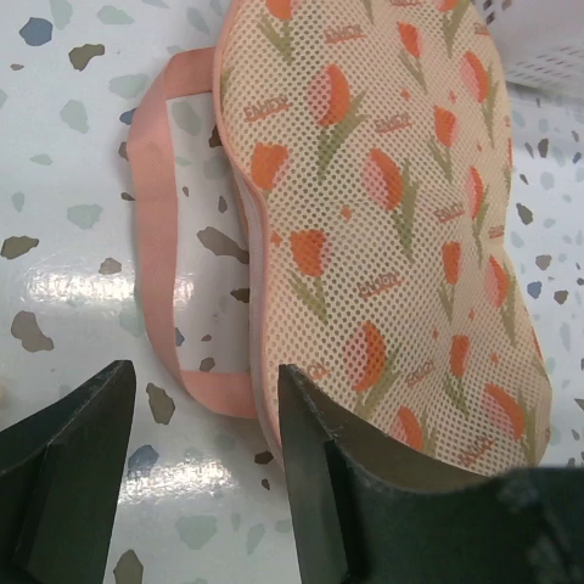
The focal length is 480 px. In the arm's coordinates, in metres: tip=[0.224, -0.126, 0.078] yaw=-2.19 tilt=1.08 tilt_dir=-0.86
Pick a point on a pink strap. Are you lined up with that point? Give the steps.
Pink strap: at (225, 394)
Spot straight below the gripper: (146, 377)
Gap right in the picture ~ 0.031 m
Gap up in the picture ~ -0.007 m
Picture right, in the arm's axes = (cos(yaw), sin(yaw)) = (cos(-2.19), sin(-2.19)) = (-0.580, -0.814)
Picture up, in the arm's axes = (-sin(yaw), cos(yaw)) = (0.814, -0.580)
Move = gap right * picture right + gap up * picture up = 0.031 * (-0.580, -0.814) + (-0.007) * (0.814, -0.580) = (-0.024, -0.021) m
New position = tip + move = (0.224, -0.126) + (-0.024, -0.021) = (0.200, -0.147) m
Distance to move = sqrt((-0.024)**2 + (-0.021)**2) = 0.032 m
Lined up (within 0.02 m)? 0.032 >= 0.02, so no
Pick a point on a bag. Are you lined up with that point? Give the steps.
Bag: at (363, 112)
Spot straight below the gripper: (146, 377)
Gap right in the picture ~ 0.086 m
Gap up in the picture ~ 0.124 m
Picture right, in the arm's axes = (cos(yaw), sin(yaw)) = (cos(-2.19), sin(-2.19)) = (-0.580, -0.814)
Picture up, in the arm's axes = (-sin(yaw), cos(yaw)) = (0.814, -0.580)
Move = gap right * picture right + gap up * picture up = 0.086 * (-0.580, -0.814) + 0.124 * (0.814, -0.580) = (0.051, -0.142) m
New position = tip + move = (0.224, -0.126) + (0.051, -0.142) = (0.275, -0.268) m
Distance to move = sqrt(0.051**2 + (-0.142)**2) = 0.151 m
Lined up (within 0.02 m)? 0.151 >= 0.02, so no
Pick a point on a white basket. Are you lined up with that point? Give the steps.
White basket: at (555, 43)
Spot straight below the gripper: (146, 377)
Gap right in the picture ~ 0.226 m
Gap up in the picture ~ 0.200 m
Picture right, in the arm's axes = (cos(yaw), sin(yaw)) = (cos(-2.19), sin(-2.19)) = (-0.580, -0.814)
Picture up, in the arm's axes = (-sin(yaw), cos(yaw)) = (0.814, -0.580)
Move = gap right * picture right + gap up * picture up = 0.226 * (-0.580, -0.814) + 0.200 * (0.814, -0.580) = (0.032, -0.300) m
New position = tip + move = (0.224, -0.126) + (0.032, -0.300) = (0.256, -0.426) m
Distance to move = sqrt(0.032**2 + (-0.300)**2) = 0.302 m
Lined up (within 0.02 m)? 0.302 >= 0.02, so no
